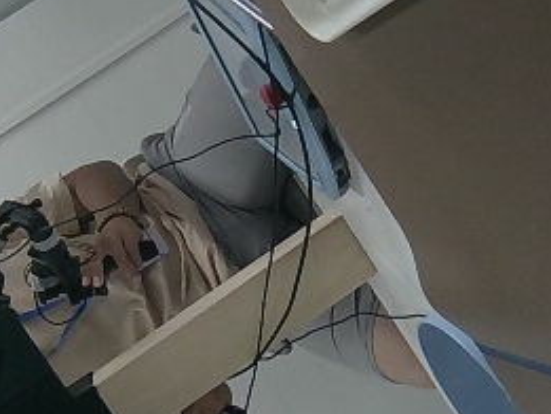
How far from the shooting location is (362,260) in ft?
4.248

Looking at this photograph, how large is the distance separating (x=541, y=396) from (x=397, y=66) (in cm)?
25.6

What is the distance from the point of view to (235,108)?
1.473m

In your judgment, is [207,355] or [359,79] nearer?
[359,79]

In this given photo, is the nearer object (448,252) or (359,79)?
(359,79)

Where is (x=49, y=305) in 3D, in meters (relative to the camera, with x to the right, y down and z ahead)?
(-0.338, 0.147, 1.446)

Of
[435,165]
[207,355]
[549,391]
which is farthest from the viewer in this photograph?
[207,355]

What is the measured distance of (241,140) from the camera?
150.0cm

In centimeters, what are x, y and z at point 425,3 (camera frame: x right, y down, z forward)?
(6.6, -9.0, 45.0)

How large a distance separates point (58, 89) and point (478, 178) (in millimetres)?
2106

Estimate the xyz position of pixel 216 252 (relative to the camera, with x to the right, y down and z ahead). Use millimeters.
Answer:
(-98, 76, 1630)

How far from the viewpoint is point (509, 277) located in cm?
56.3

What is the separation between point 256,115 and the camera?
1226 mm

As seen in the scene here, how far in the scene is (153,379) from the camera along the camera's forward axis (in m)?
1.253

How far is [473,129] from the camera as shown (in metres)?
0.485

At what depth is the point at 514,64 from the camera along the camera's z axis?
1.348ft

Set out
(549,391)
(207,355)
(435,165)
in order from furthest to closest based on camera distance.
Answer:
(207,355)
(549,391)
(435,165)

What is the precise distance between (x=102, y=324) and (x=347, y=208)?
541mm

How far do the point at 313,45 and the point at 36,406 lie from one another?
76.7 cm

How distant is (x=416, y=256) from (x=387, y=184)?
0.064 m

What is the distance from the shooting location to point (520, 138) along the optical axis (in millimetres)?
446

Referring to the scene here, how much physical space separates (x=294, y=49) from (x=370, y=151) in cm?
8.5
